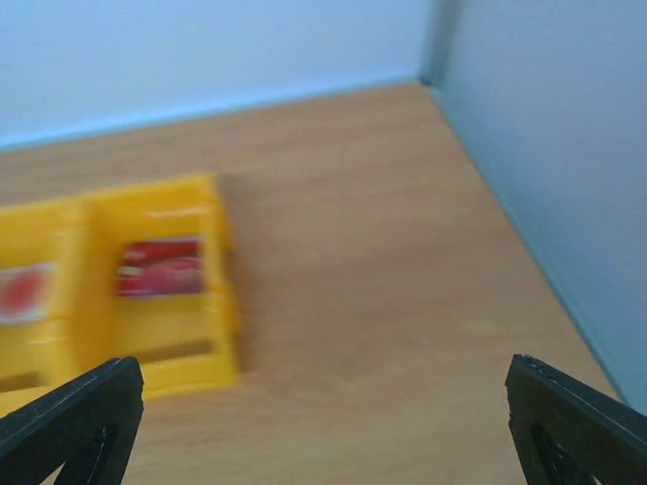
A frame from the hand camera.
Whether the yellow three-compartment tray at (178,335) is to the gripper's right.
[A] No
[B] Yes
A
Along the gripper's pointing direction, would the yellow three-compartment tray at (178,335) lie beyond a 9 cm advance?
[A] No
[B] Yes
B
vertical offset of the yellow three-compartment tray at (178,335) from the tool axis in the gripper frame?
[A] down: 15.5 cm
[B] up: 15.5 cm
A
